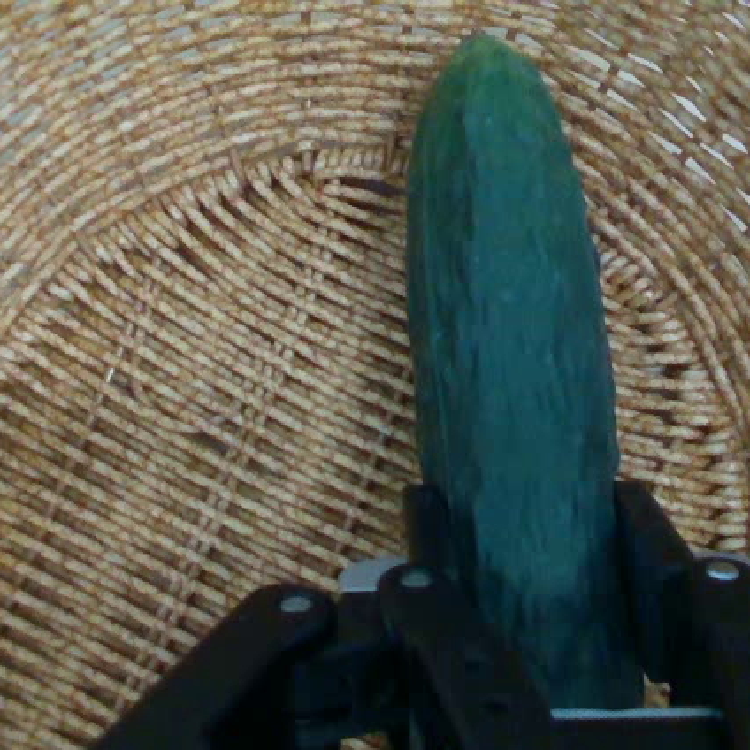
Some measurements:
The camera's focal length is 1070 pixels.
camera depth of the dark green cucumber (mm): 181
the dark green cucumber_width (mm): 35
